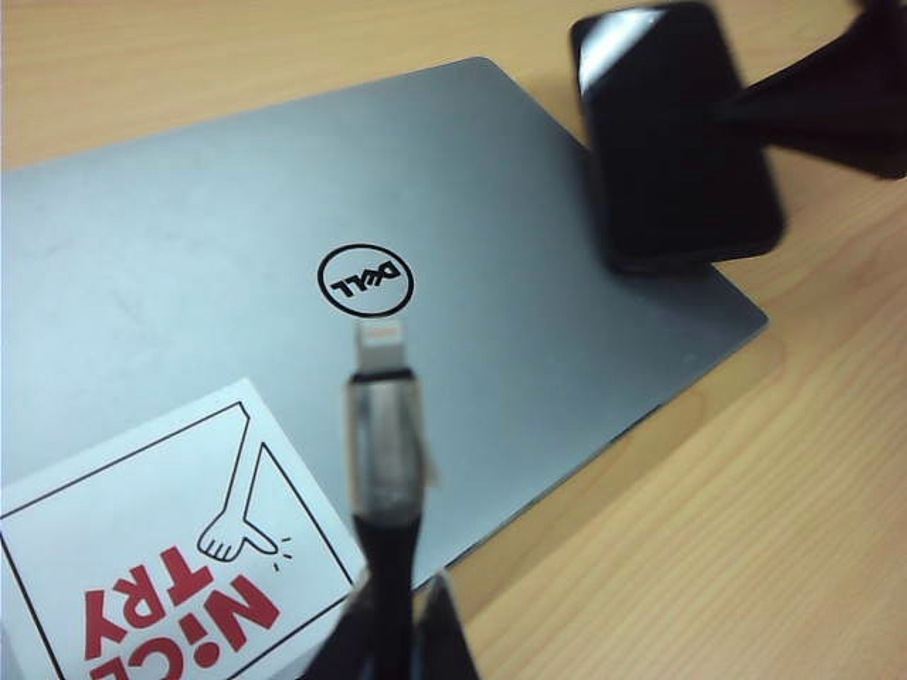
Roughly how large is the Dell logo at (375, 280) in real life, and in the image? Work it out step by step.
Physical size ≈ 4.0 cm
Opposite edges: (318, 280), (413, 280)
Size in pixels = 413 - 318 = 95 px
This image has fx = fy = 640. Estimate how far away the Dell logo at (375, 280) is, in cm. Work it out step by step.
Depth = focal length · physical size / size in pixels = 640 · 4.0 / 95 = 26.9 cm
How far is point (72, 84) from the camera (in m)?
0.327
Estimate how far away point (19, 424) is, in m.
0.204
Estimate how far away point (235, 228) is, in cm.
27.0
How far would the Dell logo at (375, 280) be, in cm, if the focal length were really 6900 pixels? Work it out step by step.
Depth = focal length · physical size / size in pixels = 6900 · 4.0 / 95 = 290.5 cm
